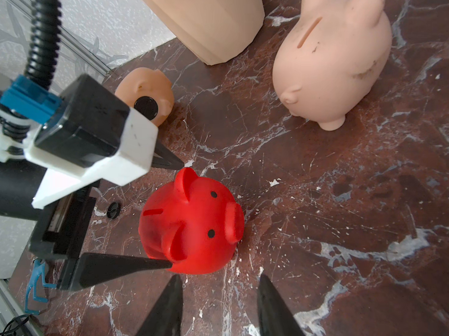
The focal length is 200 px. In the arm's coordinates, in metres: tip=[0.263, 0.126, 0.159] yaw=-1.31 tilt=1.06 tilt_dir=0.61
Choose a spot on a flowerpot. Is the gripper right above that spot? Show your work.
Flowerpot: at (207, 18)
Spot straight below the gripper: (297, 285)
Gap right in the picture ≈ -0.055 m
Gap up in the picture ≈ 0.346 m
Picture right, in the arm's axes = (cos(yaw), sin(yaw)) = (cos(-1.31), sin(-1.31)) = (0.258, -0.966)
Picture up, in the arm's axes = (-sin(yaw), cos(yaw)) = (0.966, 0.258)
Move = gap right × picture right + gap up × picture up = -0.055 × (0.258, -0.966) + 0.346 × (0.966, 0.258) = (0.320, 0.142) m
Goal = tip + move = (0.263, 0.126) + (0.320, 0.142) = (0.583, 0.268) m
Length of the move = √(0.320² + 0.142²) = 0.350 m
Lined up (within 0.02 m)? 0.350 ≥ 0.02, so no
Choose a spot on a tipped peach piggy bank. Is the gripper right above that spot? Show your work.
Tipped peach piggy bank: at (150, 82)
Spot straight below the gripper: (297, 285)
Gap right in the picture ≈ -0.193 m
Gap up in the picture ≈ 0.311 m
Picture right, in the arm's axes = (cos(yaw), sin(yaw)) = (cos(-1.31), sin(-1.31)) = (0.258, -0.966)
Picture up, in the arm's axes = (-sin(yaw), cos(yaw)) = (0.966, 0.258)
Move = gap right × picture right + gap up × picture up = -0.193 × (0.258, -0.966) + 0.311 × (0.966, 0.258) = (0.251, 0.267) m
Goal = tip + move = (0.263, 0.126) + (0.251, 0.267) = (0.514, 0.393) m
Length of the move = √(0.251² + 0.267²) = 0.366 m
Lined up (within 0.02 m)? 0.366 ≥ 0.02, so no
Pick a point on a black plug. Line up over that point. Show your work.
Black plug: at (146, 105)
Spot straight below the gripper: (297, 285)
Gap right in the picture ≈ -0.215 m
Gap up in the picture ≈ 0.280 m
Picture right, in the arm's axes = (cos(yaw), sin(yaw)) = (cos(-1.31), sin(-1.31)) = (0.258, -0.966)
Picture up, in the arm's axes = (-sin(yaw), cos(yaw)) = (0.966, 0.258)
Move = gap right × picture right + gap up × picture up = -0.215 × (0.258, -0.966) + 0.280 × (0.966, 0.258) = (0.215, 0.280) m
Goal = tip + move = (0.263, 0.126) + (0.215, 0.280) = (0.478, 0.406) m
Length of the move = √(0.215² + 0.280²) = 0.353 m
Lined up before the move (within 0.02 m)? 0.353 ≥ 0.02, so no
